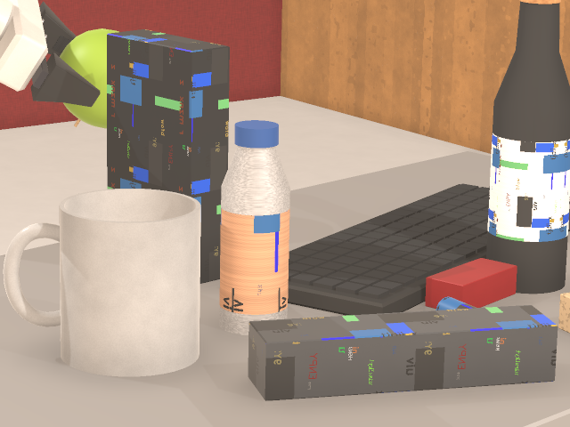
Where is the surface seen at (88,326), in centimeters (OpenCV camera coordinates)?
(-12.5, 7.2, 125.6)

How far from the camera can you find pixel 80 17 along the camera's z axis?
5139 mm

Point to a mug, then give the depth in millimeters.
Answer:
(121, 281), 1242 millimeters

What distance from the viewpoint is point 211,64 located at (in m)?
1.428

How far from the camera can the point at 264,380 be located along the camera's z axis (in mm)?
1218

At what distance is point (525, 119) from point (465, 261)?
0.416 ft

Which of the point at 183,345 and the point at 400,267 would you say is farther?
the point at 400,267

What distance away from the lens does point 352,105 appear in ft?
17.495

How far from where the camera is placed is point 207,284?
1.464 meters

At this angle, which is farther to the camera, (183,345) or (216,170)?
(216,170)

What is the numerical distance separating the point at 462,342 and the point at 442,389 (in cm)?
3.3

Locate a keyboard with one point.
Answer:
(391, 254)

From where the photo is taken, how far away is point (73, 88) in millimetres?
1538

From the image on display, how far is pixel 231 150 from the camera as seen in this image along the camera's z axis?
488.3 centimetres

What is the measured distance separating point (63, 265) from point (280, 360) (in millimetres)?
160

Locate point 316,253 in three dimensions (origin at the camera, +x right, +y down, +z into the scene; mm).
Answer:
(24, 30, 1494)

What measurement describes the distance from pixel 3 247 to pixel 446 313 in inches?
109.29

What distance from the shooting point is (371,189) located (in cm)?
176.4

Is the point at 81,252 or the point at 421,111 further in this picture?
the point at 421,111
